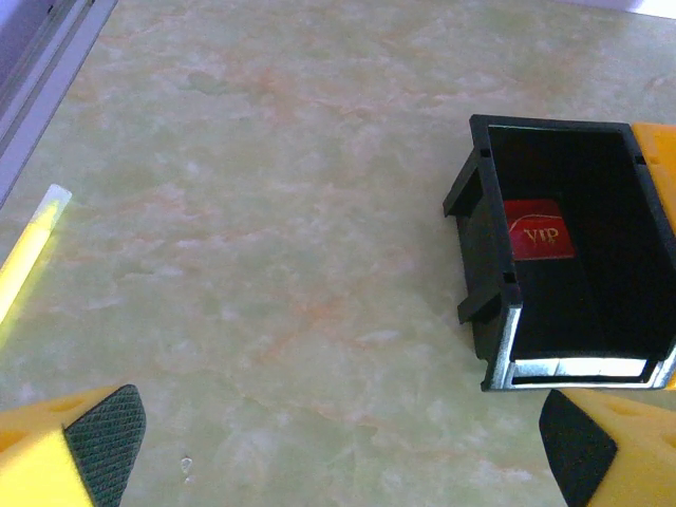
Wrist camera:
- What's the distance to the surface at 597,377 from the camera position (cm)? No need to be exact. Format: JSON
- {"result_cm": 26}
- What's the distance to the surface at 1,190 from the camera position (cm)? No need to be exact. Format: JSON
- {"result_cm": 33}
- What's the distance to the surface at 90,338 from the camera position (cm)? No need to be exact. Format: JSON
- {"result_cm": 28}
- What's the distance to the yellow marker at 26,259 from the camera position (cm)? No need to be exact. Format: JSON
- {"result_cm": 29}
- What's the distance to the black bin at 481,275 from the camera position (cm)? No need to be exact. Format: JSON
- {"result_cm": 28}
- What's the distance to the red VIP card at 541,228 from the camera position (cm)? No need to be exact. Format: JSON
- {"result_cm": 34}
